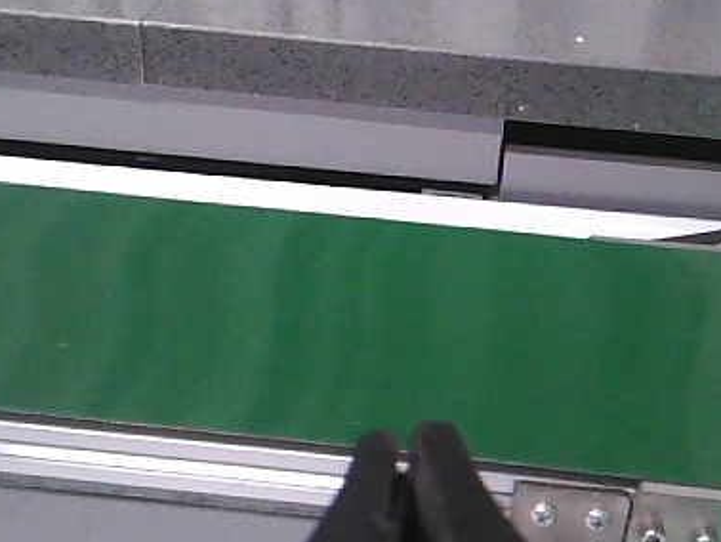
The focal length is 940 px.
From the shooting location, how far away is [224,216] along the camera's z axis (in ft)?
1.324

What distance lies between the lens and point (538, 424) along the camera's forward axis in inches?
11.43

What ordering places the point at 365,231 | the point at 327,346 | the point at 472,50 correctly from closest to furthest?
1. the point at 327,346
2. the point at 365,231
3. the point at 472,50

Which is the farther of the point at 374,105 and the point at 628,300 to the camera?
the point at 374,105

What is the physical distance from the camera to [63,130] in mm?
606

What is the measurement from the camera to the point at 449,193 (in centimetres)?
60.5

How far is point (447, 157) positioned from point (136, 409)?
343 mm

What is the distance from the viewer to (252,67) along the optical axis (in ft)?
1.837

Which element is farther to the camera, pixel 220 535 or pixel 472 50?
pixel 472 50

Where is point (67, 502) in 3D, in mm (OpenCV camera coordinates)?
(-107, 85, 354)

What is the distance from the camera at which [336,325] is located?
33.5 cm

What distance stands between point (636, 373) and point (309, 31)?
0.326 m

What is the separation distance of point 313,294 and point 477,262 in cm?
7.1

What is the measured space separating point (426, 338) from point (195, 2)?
356 mm

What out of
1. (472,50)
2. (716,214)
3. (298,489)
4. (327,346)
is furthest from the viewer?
(716,214)

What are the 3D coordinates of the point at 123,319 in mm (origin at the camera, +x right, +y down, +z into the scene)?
(-82, 17, 332)

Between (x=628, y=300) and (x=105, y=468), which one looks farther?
(x=628, y=300)

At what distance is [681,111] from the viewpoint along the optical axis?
541 millimetres

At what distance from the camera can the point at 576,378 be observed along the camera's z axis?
0.312 metres

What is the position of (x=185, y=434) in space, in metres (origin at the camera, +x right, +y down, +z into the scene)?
(-0.052, 0.048, 0.283)

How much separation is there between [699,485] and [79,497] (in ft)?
0.682

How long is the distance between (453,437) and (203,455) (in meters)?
0.189

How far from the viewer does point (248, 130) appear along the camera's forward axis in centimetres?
59.3
